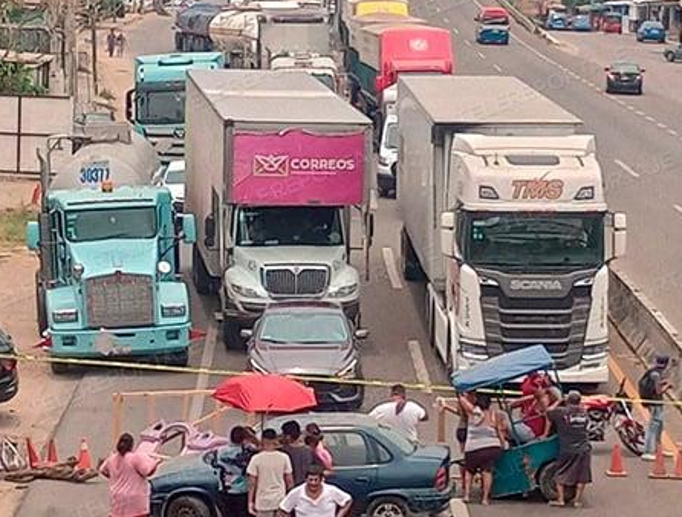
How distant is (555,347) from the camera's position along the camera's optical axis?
78.1 feet

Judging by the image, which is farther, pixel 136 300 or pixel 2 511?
pixel 136 300

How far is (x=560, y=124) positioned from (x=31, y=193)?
69.9ft

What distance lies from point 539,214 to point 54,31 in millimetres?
37765

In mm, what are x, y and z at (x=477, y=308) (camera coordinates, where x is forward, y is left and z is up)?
(23841, -1819, -660)

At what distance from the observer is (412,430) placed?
66.3 feet

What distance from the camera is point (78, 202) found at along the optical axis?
89.8 feet

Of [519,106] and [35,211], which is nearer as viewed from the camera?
[519,106]

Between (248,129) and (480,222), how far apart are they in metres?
4.68

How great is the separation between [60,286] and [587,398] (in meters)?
8.33

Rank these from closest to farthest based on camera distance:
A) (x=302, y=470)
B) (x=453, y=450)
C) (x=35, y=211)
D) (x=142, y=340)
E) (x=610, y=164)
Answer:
1. (x=302, y=470)
2. (x=453, y=450)
3. (x=142, y=340)
4. (x=35, y=211)
5. (x=610, y=164)

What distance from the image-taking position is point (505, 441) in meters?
19.3

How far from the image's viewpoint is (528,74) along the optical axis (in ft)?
253

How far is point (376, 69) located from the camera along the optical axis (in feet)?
174

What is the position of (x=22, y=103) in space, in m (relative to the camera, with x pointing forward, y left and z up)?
(46.34, 8.21, 4.00)

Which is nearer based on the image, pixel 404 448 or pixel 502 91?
pixel 404 448

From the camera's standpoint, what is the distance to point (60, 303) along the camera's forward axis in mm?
26024

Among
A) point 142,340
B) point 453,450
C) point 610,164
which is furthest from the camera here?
point 610,164

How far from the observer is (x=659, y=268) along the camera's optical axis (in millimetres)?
34878

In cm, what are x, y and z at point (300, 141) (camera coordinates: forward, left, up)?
(2720, 61, 177)

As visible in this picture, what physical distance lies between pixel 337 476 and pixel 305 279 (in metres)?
9.33

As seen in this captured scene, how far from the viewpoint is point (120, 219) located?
27.4 m

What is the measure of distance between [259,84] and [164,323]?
332 inches
